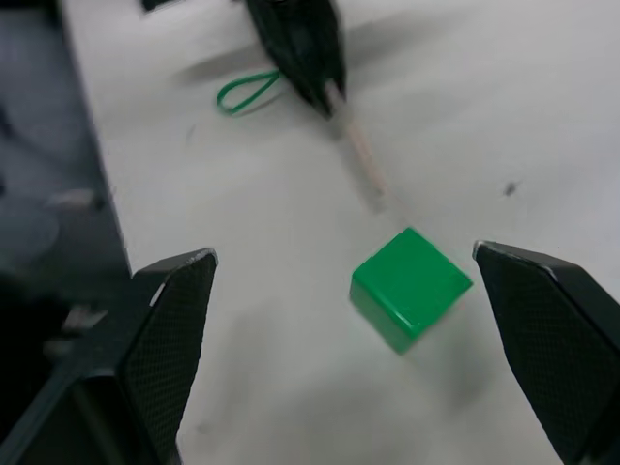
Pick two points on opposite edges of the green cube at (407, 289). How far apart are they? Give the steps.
True size ≈ 3.0 cm
Edge pixels: (372, 254), (438, 321)
Apparent size = √((438 − 372)² + (321 − 254)²) = 94 px
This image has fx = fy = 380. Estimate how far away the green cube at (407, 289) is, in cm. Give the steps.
Distance = focal length × true size / apparent size = 380 × 3.0 / 94 = 12.1 cm
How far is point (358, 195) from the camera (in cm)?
17.0
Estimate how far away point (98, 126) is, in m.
0.197
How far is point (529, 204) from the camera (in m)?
0.166
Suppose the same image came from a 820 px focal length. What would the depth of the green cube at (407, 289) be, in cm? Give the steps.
Distance = focal length × true size / apparent size = 820 × 3.0 / 94 = 26.2 cm
